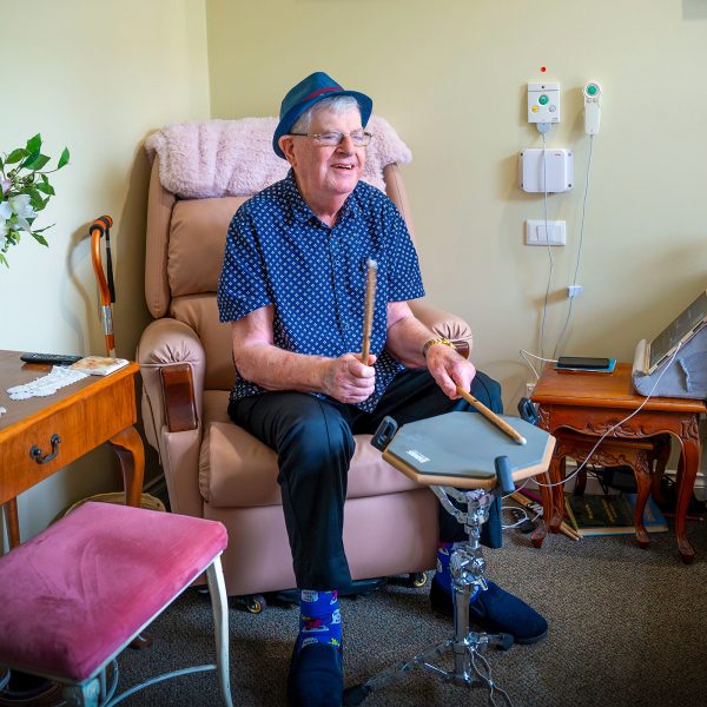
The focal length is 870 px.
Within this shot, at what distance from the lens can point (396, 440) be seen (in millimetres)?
1549

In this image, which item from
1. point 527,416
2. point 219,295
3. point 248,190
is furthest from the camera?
point 248,190

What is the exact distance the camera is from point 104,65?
2.25 meters

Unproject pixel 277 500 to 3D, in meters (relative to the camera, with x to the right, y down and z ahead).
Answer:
(-0.16, 0.31, 1.85)

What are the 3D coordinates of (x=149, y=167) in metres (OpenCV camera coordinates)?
(-0.59, -0.53, 2.52)

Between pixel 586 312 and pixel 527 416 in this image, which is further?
pixel 586 312

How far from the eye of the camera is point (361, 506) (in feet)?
6.25

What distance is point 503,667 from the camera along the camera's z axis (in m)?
1.76

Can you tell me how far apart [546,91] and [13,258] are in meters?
1.46

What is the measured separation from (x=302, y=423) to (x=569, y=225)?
1.16 m

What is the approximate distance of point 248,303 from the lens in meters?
1.90

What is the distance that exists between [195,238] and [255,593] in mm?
963

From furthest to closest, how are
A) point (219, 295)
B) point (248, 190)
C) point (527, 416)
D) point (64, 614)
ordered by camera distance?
1. point (248, 190)
2. point (219, 295)
3. point (527, 416)
4. point (64, 614)

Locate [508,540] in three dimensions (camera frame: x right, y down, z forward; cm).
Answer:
(41, 49, 231)

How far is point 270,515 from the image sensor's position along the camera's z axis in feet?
6.18

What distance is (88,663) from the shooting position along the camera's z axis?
3.82ft

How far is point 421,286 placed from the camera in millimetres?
2139

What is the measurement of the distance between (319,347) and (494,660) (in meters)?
0.76

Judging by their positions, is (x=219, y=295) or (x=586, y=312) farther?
(x=586, y=312)

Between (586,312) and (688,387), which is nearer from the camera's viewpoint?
(688,387)

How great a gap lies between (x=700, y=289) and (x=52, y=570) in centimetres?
186

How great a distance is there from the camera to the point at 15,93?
6.34 feet

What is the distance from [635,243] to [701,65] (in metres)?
0.49
